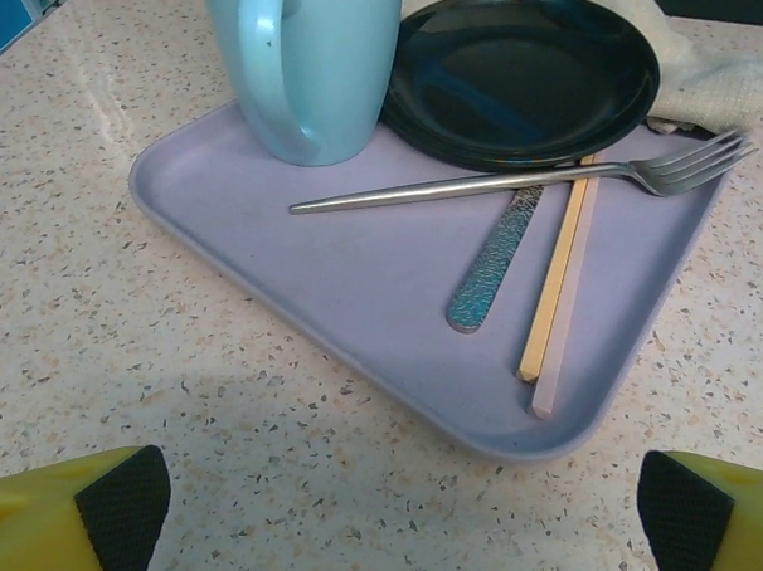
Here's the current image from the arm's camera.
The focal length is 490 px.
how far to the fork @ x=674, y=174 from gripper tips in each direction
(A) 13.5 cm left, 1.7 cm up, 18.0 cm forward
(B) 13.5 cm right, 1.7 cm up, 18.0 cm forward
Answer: B
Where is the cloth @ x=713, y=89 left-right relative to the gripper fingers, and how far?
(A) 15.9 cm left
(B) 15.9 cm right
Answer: B
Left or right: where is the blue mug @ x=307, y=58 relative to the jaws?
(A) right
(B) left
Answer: B
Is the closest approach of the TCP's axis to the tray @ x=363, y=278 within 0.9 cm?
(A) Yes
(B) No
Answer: B
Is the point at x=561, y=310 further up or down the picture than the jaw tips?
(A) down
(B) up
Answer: B
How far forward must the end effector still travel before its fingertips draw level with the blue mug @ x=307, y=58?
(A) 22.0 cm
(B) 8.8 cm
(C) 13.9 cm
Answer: C
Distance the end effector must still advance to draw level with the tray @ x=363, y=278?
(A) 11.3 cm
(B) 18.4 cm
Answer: A
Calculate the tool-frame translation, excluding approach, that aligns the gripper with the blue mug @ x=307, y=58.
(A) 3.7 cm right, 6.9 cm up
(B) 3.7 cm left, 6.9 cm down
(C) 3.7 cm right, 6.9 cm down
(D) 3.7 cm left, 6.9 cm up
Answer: D
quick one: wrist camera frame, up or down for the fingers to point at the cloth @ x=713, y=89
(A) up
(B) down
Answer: A
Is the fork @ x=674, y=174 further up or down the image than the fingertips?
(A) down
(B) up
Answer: B
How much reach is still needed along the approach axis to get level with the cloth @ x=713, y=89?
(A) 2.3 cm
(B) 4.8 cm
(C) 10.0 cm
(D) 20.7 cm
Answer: D
